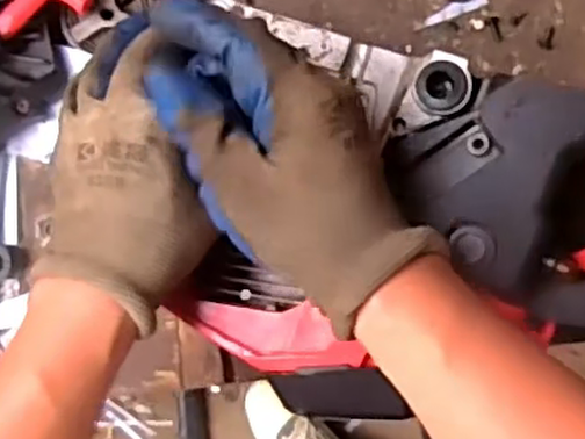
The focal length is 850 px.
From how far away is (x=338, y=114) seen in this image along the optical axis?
0.343 meters

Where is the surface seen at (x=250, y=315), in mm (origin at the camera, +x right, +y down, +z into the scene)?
(-23, 51, 455)

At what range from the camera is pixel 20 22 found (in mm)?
557

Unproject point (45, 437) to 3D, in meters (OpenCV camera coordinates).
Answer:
(-0.111, 0.098, 0.383)

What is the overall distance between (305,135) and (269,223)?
39 mm

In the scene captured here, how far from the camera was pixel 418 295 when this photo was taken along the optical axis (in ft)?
1.148

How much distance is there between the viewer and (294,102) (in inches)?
13.32

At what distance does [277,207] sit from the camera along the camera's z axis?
1.130 ft

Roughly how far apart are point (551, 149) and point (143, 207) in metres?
0.199

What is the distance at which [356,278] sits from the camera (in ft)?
1.150

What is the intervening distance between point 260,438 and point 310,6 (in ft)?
3.115

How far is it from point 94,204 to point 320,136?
0.417 ft

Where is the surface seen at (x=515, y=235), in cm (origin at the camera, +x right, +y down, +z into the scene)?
(11.0, 0.8, 42.1)

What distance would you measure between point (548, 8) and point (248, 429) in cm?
98.5

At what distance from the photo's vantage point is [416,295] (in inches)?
13.78

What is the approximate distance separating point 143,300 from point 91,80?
11.8 centimetres

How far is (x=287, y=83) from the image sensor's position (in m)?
0.340

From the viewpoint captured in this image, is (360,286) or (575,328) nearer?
(360,286)

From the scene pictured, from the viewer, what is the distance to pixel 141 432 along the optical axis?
1.397 metres
